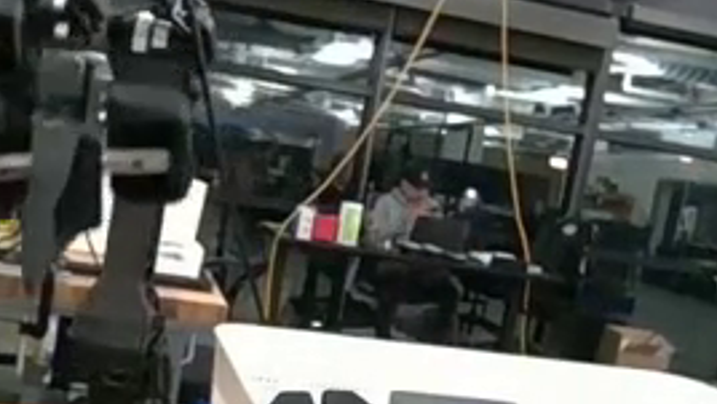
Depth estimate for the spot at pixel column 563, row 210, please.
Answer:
approximately 521.8 cm
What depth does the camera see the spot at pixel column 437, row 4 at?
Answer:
approximately 514.2 cm
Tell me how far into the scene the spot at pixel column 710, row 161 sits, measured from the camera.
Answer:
approximately 528.4 cm
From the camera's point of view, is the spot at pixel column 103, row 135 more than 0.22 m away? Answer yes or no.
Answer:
yes
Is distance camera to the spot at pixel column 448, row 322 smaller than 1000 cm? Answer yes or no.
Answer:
yes
